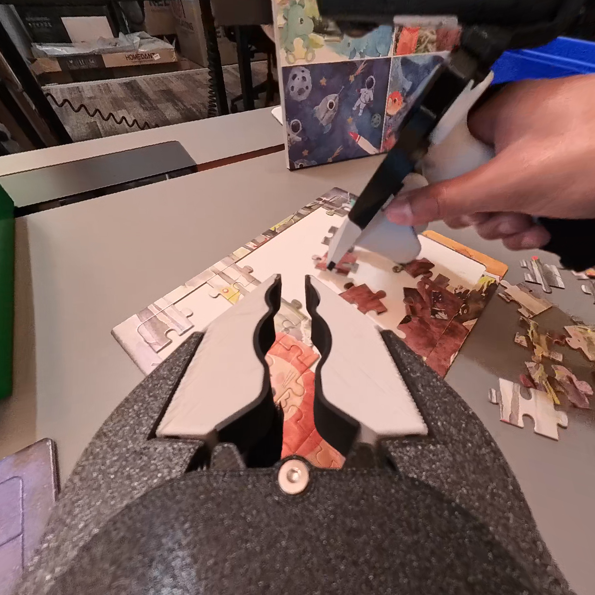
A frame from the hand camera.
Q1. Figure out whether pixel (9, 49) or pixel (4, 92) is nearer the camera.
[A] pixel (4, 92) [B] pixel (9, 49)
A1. B

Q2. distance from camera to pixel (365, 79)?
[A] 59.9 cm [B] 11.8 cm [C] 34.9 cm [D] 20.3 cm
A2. C

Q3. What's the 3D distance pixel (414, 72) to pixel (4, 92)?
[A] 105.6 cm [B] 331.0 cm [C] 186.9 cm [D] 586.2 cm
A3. C

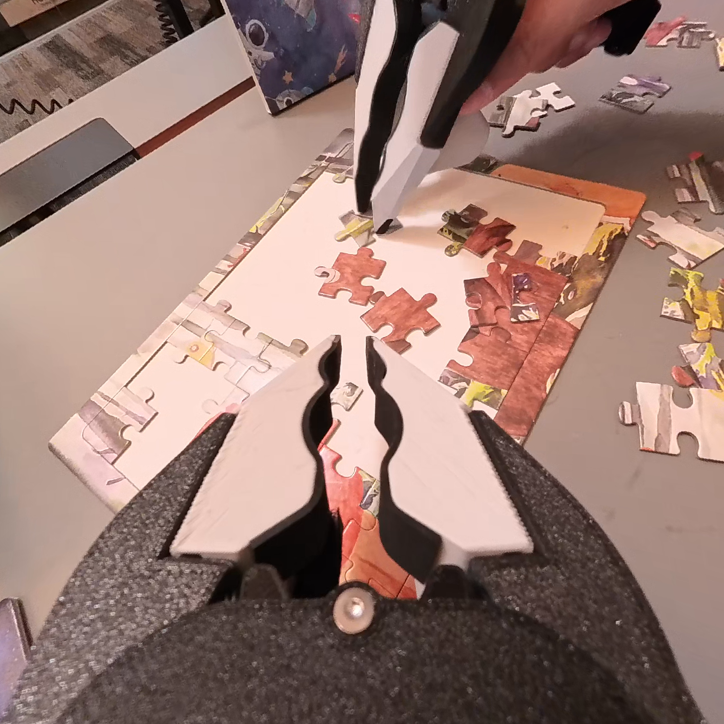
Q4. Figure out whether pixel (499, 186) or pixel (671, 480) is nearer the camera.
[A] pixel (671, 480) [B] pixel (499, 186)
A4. A

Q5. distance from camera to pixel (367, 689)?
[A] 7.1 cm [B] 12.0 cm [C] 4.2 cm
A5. C

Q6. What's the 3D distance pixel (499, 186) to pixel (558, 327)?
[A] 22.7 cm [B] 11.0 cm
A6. B

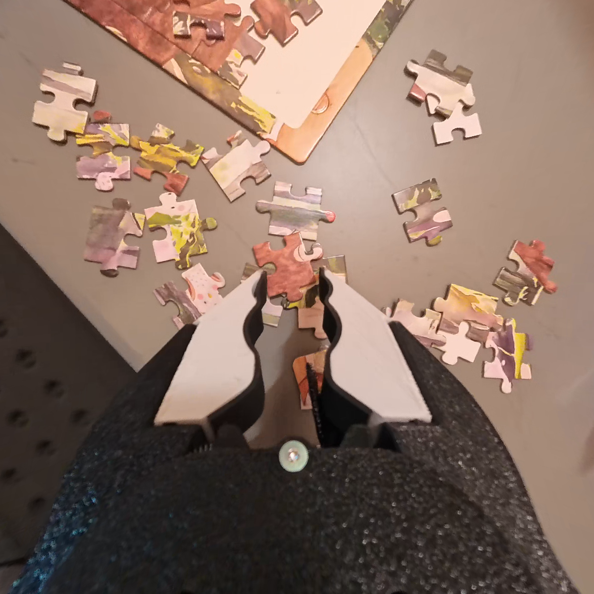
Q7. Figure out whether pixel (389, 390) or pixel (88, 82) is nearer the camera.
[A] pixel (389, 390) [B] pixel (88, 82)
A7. A

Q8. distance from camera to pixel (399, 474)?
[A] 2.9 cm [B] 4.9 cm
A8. B

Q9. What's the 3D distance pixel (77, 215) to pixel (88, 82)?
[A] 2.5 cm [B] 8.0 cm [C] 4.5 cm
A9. B

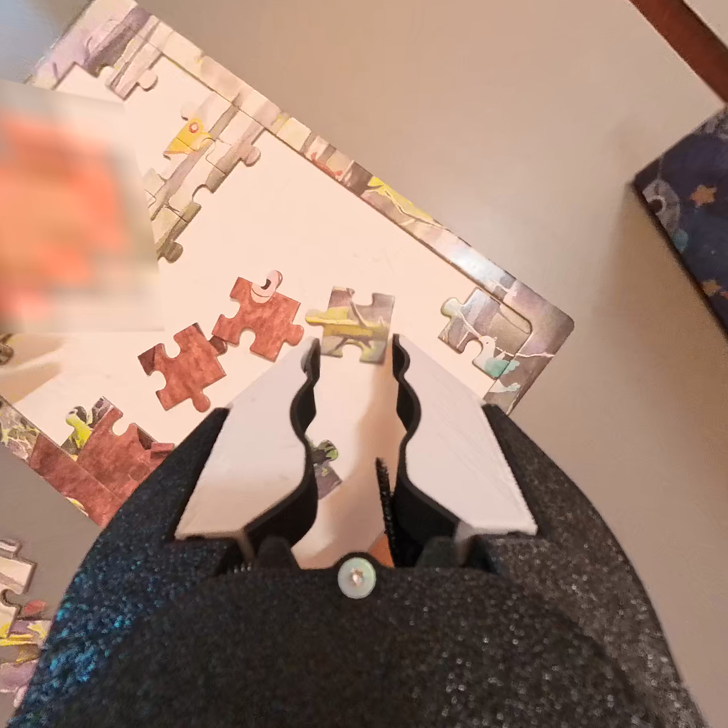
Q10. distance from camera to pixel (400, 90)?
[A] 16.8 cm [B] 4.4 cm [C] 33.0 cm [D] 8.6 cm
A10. A

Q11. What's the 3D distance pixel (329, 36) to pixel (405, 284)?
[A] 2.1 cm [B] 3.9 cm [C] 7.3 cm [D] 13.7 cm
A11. D

